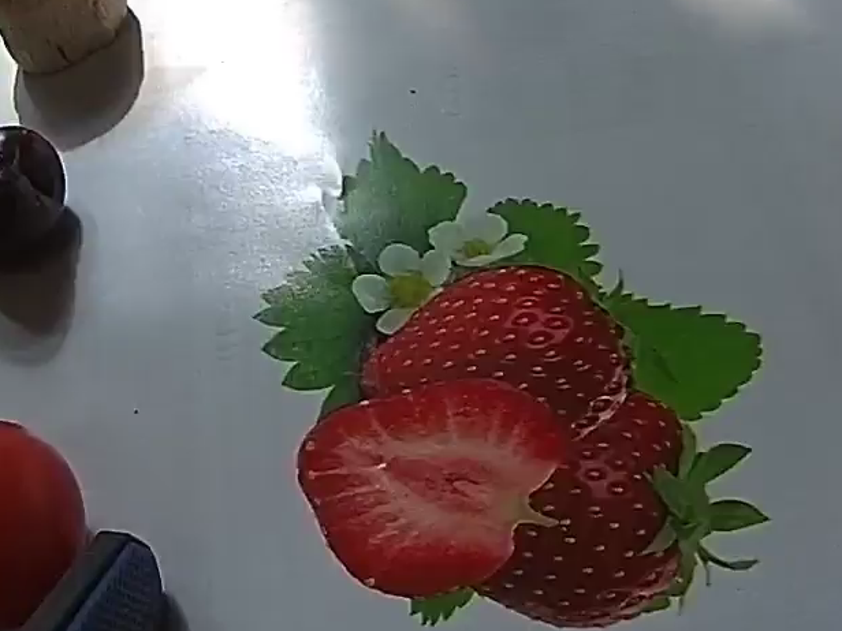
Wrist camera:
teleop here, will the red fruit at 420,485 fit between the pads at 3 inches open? Yes
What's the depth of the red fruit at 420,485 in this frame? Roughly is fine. 5 inches
